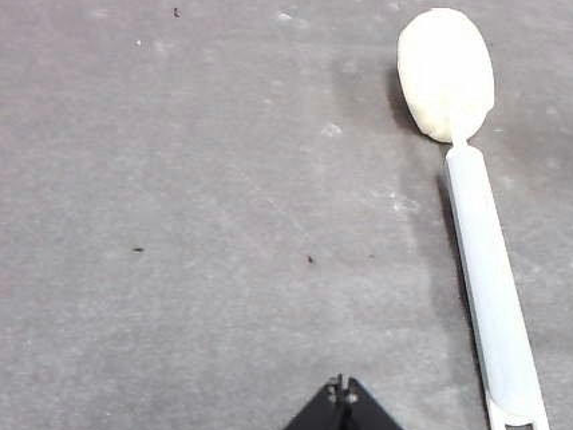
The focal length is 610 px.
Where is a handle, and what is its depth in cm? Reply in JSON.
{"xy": [514, 399], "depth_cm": 21.9}
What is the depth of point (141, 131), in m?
0.32
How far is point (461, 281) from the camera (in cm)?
27.1
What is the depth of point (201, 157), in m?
0.31
